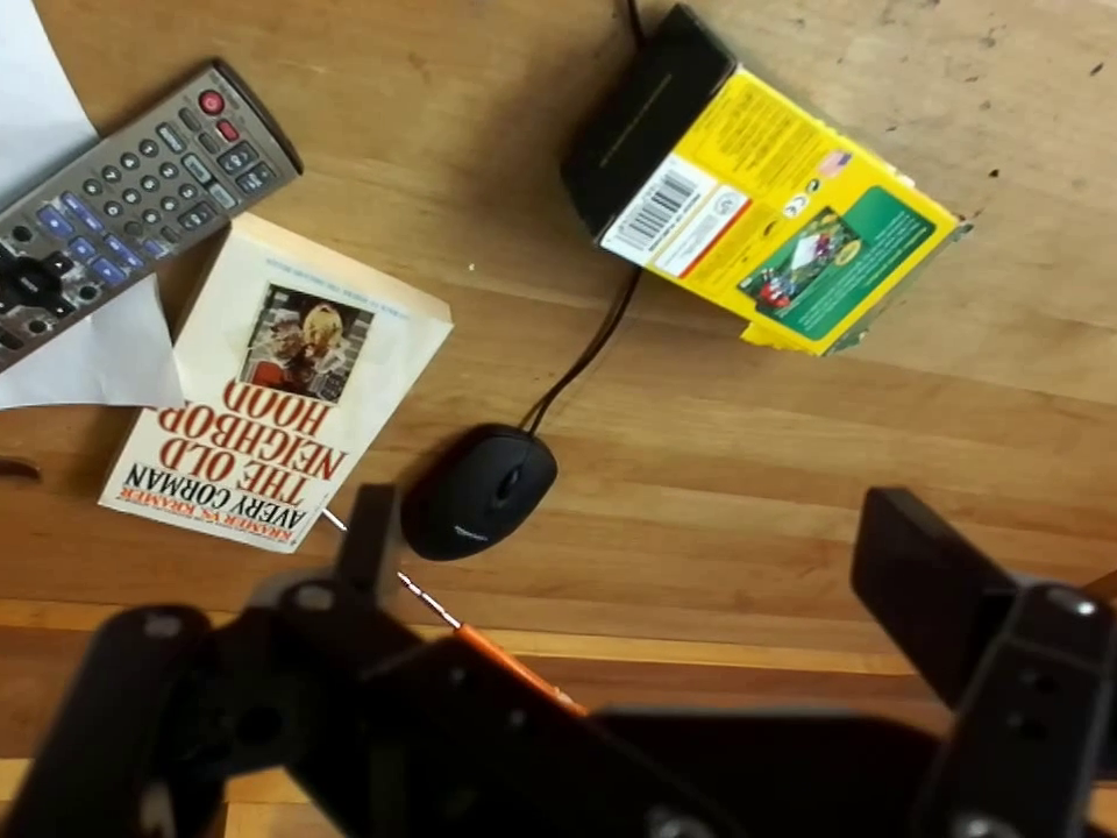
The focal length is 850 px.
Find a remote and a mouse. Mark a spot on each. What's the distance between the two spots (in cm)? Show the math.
Remote: pixel (201, 158), depth ≈ 31.8 cm
Mouse: pixel (470, 502), depth ≈ 45.4 cm
Offset in the image plane ≈ 17.3 cm
Depth offset = 45.4 - 31.8 = 13.6 cm
Distance = √(offset in the image plane² + depth offset²) = √(17.3² + 13.6²) = 22.0 cm
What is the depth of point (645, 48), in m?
0.320
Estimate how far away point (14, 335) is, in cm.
35.1
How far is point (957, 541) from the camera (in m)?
0.134
